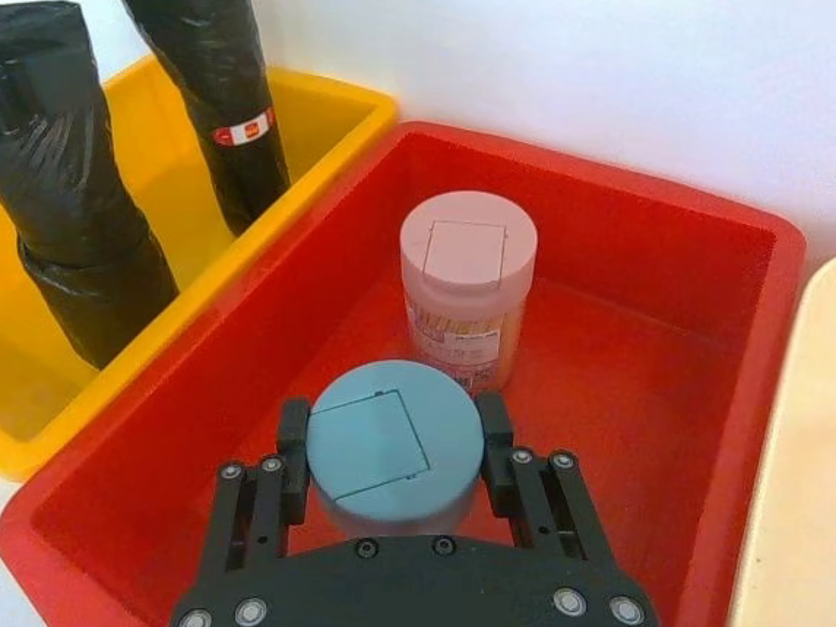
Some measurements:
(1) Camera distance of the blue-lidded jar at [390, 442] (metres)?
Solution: I'd say 0.15 m.
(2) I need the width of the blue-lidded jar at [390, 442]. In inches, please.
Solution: Maybe 2 in.
